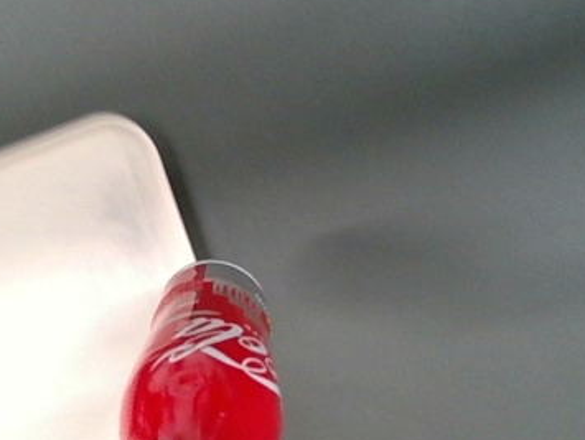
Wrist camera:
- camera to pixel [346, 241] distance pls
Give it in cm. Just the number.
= 40.5
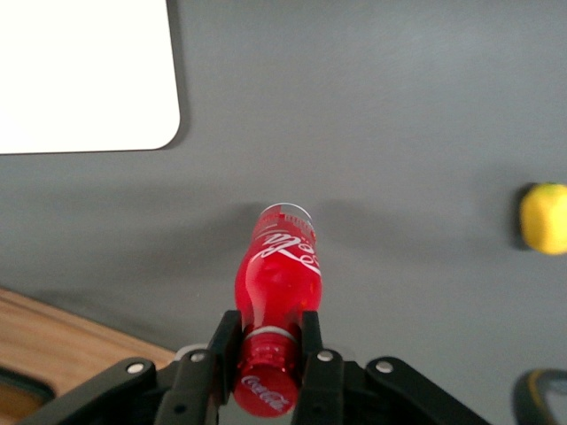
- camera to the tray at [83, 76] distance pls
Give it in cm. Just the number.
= 34.1
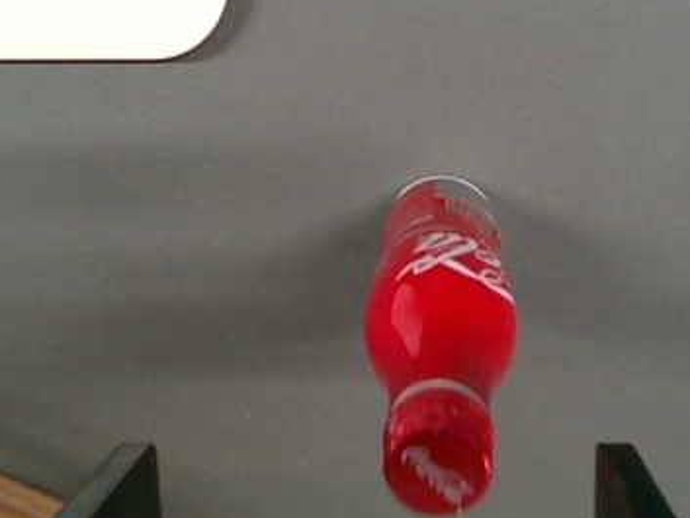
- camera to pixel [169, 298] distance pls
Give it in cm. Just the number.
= 37.9
